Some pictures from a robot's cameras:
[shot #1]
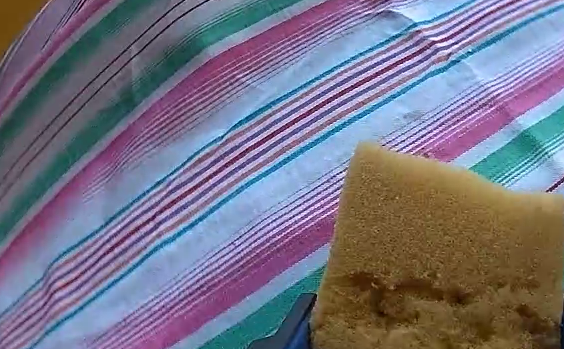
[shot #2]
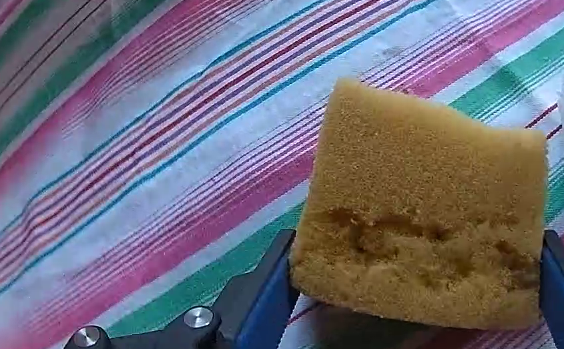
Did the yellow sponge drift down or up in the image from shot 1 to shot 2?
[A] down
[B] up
[B]
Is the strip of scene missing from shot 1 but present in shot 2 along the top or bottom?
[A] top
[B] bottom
[B]
